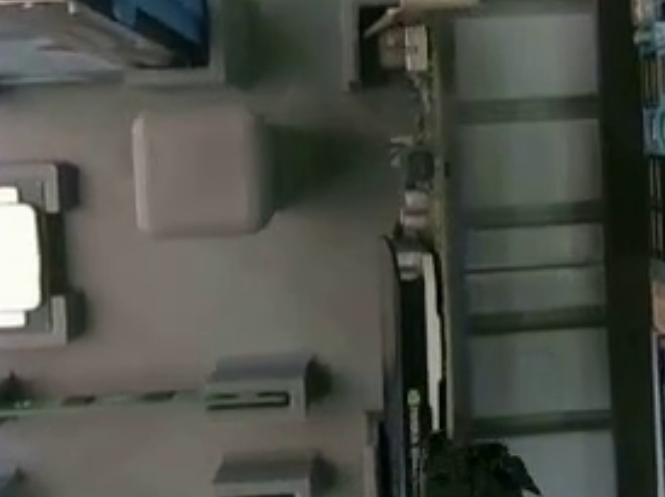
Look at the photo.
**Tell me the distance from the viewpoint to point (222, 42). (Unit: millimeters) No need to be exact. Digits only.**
310

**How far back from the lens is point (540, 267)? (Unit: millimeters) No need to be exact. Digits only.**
356

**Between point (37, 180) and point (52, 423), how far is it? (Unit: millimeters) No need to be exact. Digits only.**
90

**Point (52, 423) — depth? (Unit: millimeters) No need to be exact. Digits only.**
366

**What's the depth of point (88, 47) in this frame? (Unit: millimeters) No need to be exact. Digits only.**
262

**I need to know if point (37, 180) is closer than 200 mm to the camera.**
Nope.

